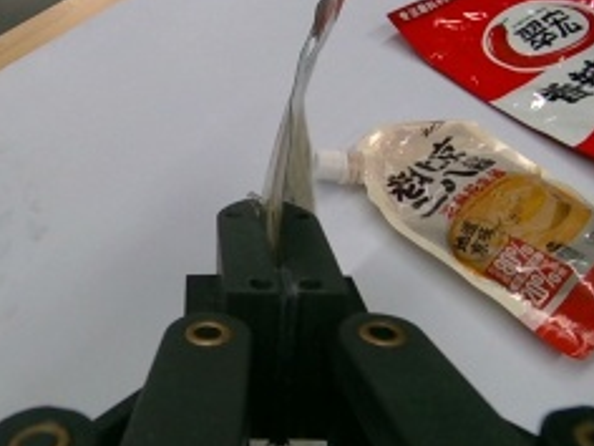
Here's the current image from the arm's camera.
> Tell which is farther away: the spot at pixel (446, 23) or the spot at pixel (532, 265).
The spot at pixel (446, 23)
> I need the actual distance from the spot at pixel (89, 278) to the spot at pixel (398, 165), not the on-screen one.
190 mm
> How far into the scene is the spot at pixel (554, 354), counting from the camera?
268 mm
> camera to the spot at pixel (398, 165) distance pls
330 mm
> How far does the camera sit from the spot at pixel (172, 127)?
368 mm
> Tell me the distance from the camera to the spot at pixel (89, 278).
295 mm
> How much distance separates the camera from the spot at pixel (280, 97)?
382 mm
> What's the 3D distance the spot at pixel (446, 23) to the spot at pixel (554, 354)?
247 mm
